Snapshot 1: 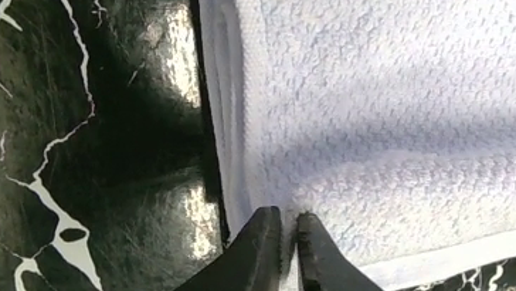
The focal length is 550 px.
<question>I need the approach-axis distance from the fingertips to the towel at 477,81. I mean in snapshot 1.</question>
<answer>51 millimetres</answer>
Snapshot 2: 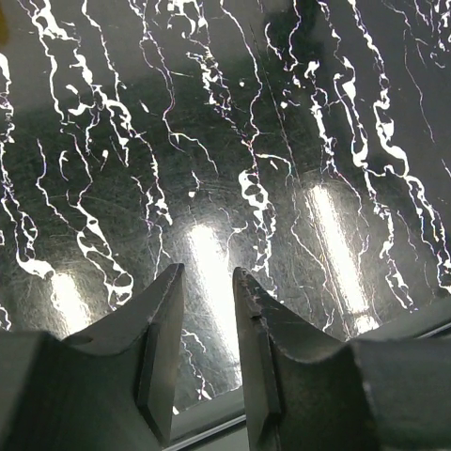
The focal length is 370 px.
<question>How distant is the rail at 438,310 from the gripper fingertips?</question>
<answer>370 millimetres</answer>
